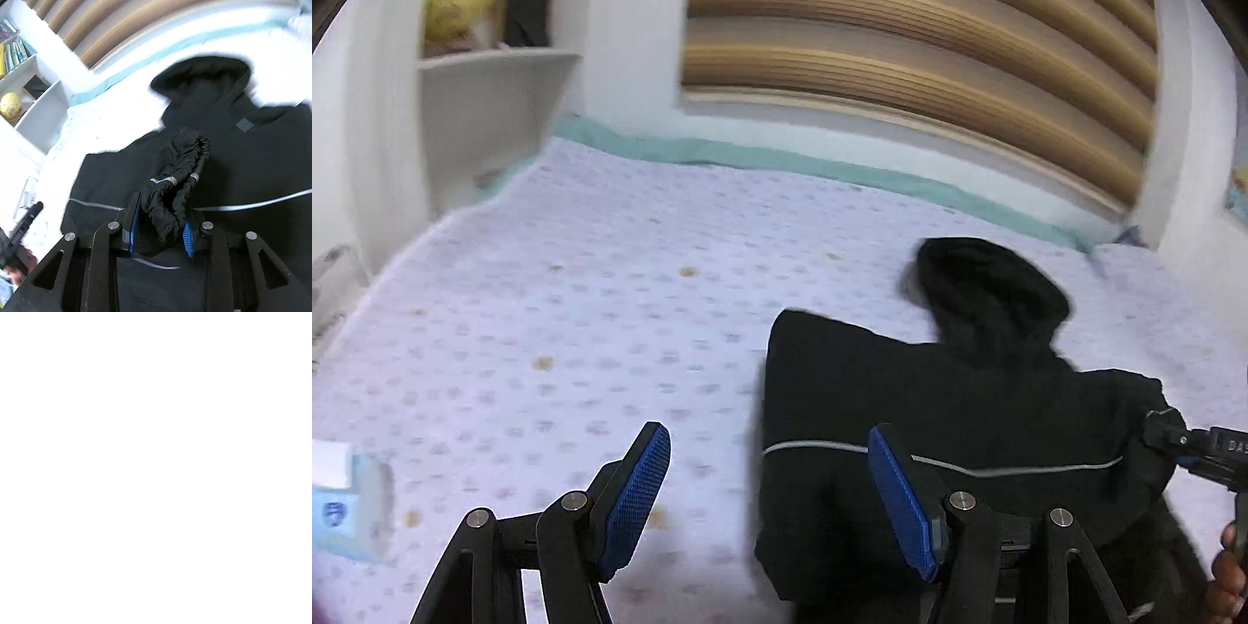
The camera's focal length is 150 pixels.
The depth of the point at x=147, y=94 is 51.8 cm.
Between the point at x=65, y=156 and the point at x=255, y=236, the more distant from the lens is the point at x=65, y=156.
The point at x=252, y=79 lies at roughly 27.9 cm from the camera.
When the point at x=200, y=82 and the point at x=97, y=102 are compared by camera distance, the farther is the point at x=97, y=102.
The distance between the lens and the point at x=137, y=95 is 56.0 cm.
